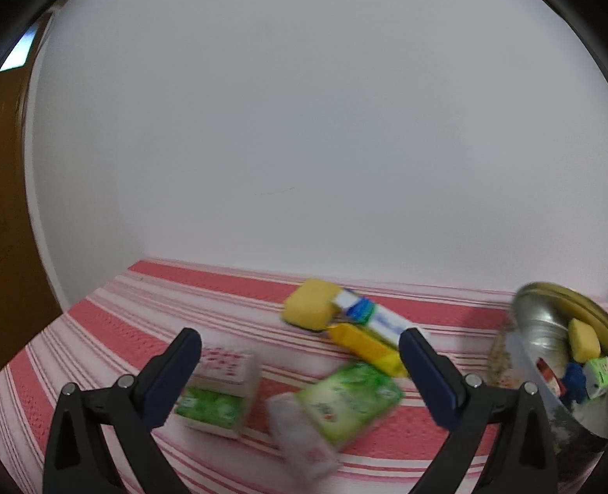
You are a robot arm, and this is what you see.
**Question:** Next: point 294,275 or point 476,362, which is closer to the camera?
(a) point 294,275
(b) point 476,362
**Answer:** (b)

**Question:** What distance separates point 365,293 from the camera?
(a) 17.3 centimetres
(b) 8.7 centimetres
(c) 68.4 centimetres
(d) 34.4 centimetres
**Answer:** (d)

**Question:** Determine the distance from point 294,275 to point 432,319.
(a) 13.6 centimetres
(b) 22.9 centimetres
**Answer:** (b)

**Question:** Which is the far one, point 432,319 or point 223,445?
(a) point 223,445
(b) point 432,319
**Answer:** (b)

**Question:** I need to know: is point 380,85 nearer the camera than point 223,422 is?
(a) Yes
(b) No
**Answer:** (b)

